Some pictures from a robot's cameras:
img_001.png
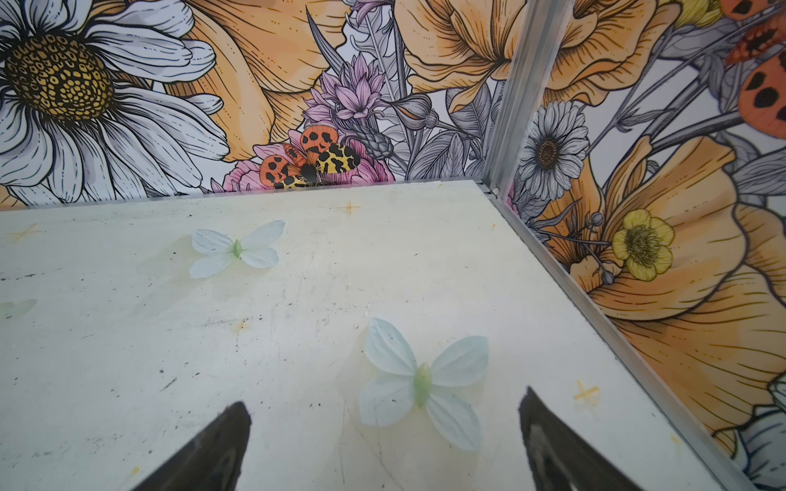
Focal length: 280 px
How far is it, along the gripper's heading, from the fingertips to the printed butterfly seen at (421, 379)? 3.5 inches
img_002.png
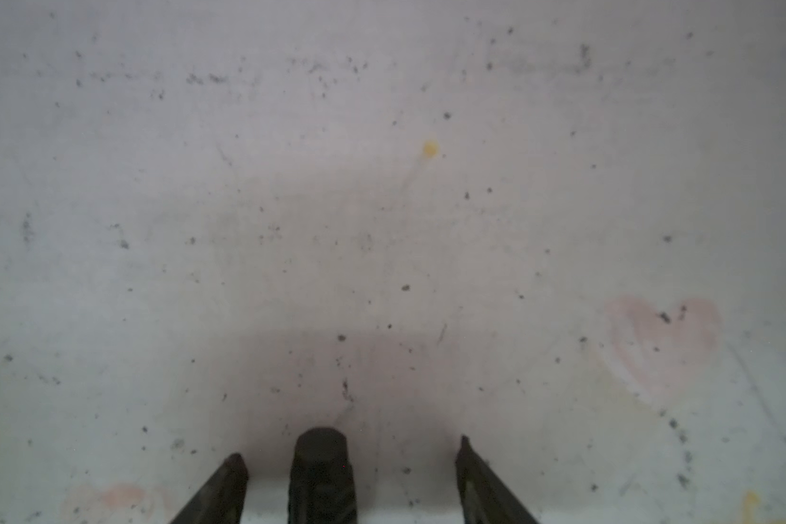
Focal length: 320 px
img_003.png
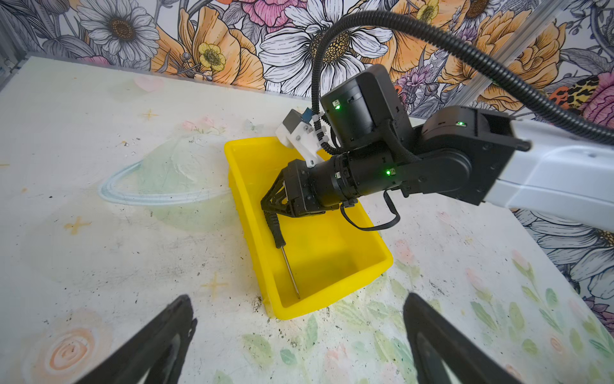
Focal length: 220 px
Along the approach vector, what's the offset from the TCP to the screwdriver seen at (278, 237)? 7.7 inches
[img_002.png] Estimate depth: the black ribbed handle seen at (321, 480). 3.2 inches
